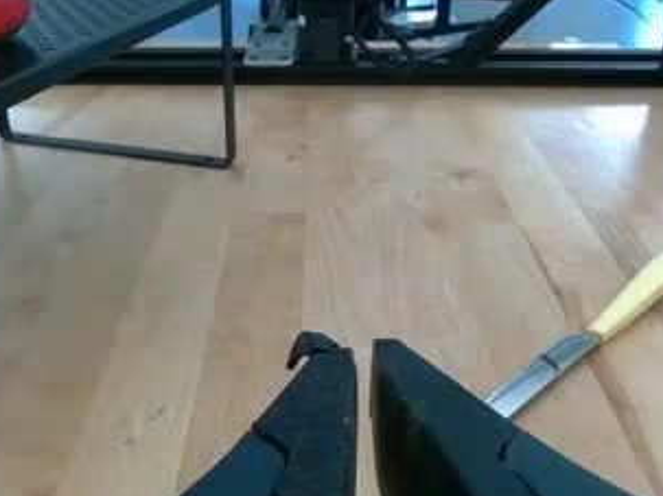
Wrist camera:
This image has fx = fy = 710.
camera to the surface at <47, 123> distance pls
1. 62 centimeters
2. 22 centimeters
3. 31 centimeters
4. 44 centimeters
1. 62 centimeters
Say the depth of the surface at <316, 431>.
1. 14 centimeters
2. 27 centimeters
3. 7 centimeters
3. 7 centimeters
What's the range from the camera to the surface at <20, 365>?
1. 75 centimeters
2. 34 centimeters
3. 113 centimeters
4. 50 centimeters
2. 34 centimeters
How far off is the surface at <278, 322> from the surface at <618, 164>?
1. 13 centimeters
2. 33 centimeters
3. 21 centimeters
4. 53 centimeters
2. 33 centimeters
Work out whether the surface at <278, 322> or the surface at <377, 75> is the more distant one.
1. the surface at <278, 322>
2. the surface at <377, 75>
2. the surface at <377, 75>
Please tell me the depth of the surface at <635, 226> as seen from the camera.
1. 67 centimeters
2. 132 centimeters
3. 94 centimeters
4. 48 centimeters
4. 48 centimeters
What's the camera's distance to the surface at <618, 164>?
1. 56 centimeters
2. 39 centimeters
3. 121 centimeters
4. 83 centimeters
1. 56 centimeters
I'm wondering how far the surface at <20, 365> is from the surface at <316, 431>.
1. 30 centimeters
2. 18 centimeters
1. 30 centimeters
